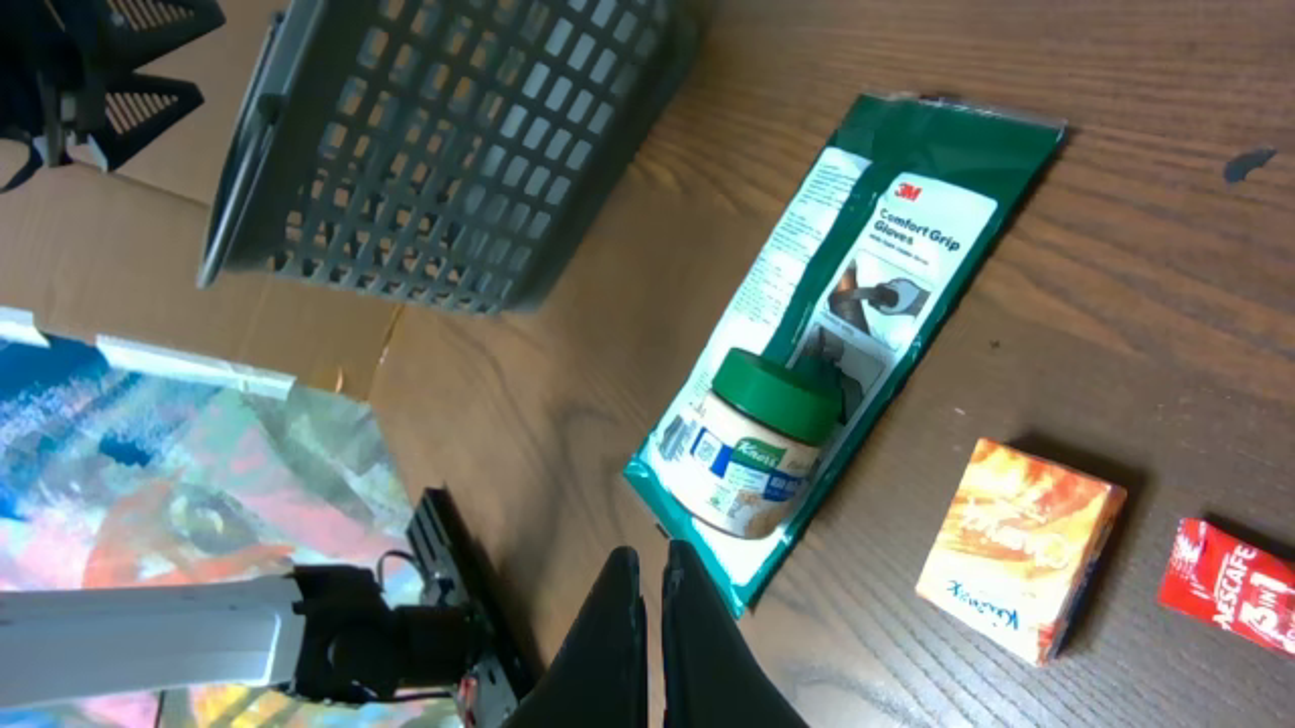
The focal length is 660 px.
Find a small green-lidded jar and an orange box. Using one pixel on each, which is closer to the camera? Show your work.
Small green-lidded jar: pixel (761, 427), depth ~ 32.3 cm
Orange box: pixel (1032, 512), depth ~ 25.7 cm
Compare the depths: 25.7 < 32.3
Closer to the camera: orange box
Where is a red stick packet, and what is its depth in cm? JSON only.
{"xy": [1229, 583], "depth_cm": 22.0}
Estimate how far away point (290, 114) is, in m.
0.433
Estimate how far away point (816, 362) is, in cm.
37.0
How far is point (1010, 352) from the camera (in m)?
0.304
